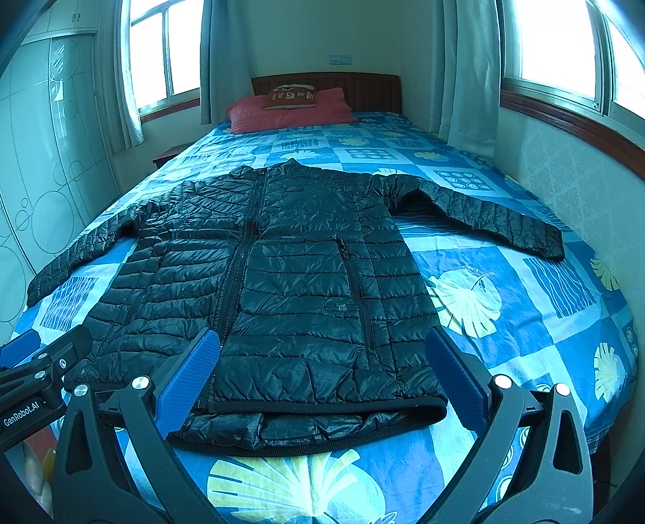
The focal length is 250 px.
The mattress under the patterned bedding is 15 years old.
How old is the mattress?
The mattress is 15 years old.

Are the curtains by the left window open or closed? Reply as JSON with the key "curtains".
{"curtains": "open"}

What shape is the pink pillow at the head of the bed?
The pink pillow is roughly rectangular.

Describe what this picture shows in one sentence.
A dark quilted jacket is spread out on a bed with blue patterned bedding in a bedroom, with black grippers with blue pads in the foreground.

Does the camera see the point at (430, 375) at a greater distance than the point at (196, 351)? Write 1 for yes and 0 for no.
1

